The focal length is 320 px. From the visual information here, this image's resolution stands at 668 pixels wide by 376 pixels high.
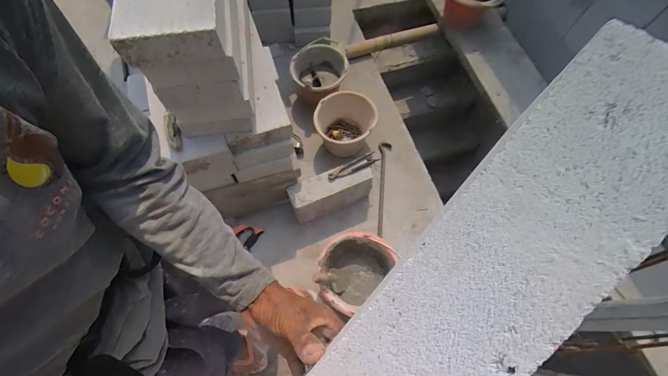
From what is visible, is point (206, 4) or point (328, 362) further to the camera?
point (206, 4)

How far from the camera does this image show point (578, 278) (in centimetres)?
14.1

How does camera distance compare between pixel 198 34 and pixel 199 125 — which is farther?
pixel 199 125

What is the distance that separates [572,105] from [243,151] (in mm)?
972

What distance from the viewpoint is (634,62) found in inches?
5.53

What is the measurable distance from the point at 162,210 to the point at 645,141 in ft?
1.28

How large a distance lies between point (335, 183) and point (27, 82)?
1.09 metres

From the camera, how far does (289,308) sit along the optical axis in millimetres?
332

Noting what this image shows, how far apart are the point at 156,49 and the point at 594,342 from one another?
3.940ft

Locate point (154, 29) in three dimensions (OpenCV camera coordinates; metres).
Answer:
(-0.344, -0.303, 0.606)

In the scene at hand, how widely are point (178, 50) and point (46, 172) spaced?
0.53 metres

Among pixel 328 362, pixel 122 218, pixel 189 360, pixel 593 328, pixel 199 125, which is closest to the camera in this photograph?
pixel 328 362

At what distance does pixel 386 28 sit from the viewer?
209.9cm

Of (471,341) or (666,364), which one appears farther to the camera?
(666,364)

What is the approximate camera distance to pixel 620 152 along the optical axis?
14.0 cm

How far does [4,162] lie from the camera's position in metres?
0.19

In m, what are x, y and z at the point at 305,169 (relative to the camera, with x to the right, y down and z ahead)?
(-0.140, -0.093, 1.568)

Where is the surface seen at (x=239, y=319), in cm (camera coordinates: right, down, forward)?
(-35.3, 49.1, 118.0)

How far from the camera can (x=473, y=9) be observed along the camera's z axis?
1602 mm

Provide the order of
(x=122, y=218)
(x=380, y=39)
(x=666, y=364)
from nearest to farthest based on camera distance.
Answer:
(x=122, y=218), (x=666, y=364), (x=380, y=39)

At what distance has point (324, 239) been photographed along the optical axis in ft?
4.42

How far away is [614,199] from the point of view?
13.9cm

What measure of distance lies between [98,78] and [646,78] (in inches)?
15.01
